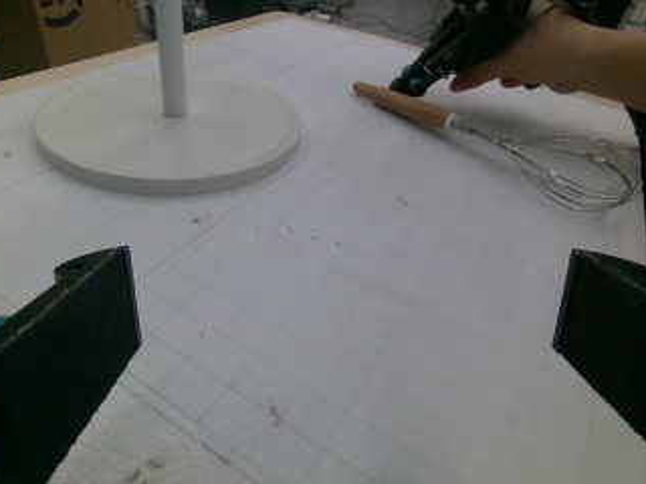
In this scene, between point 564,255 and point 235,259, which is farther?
point 564,255

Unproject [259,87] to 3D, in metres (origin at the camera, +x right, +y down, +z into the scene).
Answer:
(-0.064, -0.154, 0.434)

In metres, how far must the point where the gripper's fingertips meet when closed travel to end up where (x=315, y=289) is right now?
0.13

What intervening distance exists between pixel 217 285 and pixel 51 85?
314mm

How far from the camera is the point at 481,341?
23.3 centimetres

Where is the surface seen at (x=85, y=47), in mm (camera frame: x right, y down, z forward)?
(-894, -734, 1601)

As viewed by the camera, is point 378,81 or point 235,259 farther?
point 378,81

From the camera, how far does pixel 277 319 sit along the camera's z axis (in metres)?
0.22

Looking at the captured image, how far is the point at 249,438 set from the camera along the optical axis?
172 millimetres

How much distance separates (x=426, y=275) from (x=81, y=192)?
0.23 meters

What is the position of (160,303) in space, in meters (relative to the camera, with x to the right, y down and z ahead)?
(-0.083, 0.031, 0.219)

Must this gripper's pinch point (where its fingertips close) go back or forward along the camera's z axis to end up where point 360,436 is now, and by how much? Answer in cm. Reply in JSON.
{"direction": "forward", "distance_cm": 6.7}

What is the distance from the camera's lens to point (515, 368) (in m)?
0.22

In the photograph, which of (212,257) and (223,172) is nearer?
(212,257)

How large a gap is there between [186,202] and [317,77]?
313mm

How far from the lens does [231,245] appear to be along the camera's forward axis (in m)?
0.26

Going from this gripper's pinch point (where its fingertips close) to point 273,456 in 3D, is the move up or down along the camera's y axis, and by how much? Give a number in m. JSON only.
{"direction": "down", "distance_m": 0.076}

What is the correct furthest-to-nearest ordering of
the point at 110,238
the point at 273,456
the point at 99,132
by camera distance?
the point at 99,132, the point at 110,238, the point at 273,456

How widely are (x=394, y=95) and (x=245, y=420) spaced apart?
0.37m

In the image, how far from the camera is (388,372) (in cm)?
20.9

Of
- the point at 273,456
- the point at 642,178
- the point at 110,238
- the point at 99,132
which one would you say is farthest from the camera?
the point at 642,178

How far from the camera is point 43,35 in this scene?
1456 millimetres

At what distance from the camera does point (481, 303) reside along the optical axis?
258 mm

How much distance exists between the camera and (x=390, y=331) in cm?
22.9

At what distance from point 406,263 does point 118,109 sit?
10.52 inches

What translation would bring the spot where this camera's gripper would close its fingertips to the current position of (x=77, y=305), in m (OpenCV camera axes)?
(-0.045, 0.003, -0.044)

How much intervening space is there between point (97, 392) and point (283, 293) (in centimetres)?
16.3
